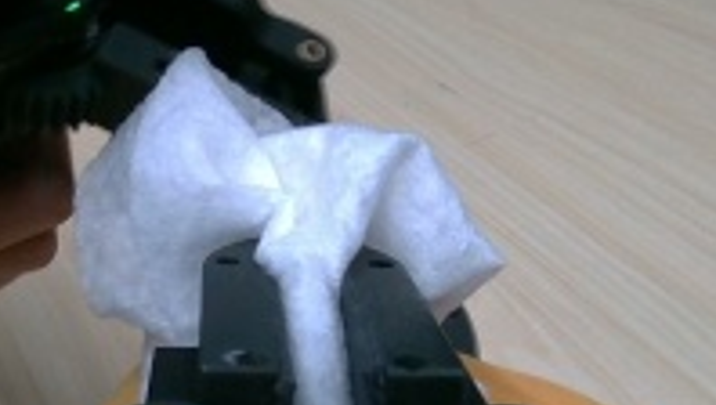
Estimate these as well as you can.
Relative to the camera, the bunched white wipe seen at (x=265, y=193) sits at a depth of 9.8 centimeters.
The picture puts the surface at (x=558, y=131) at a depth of 38.1 centimeters.
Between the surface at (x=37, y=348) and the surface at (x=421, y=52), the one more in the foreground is the surface at (x=37, y=348).
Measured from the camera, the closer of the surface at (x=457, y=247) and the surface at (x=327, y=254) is the surface at (x=327, y=254).
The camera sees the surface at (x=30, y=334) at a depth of 26.2 centimeters.
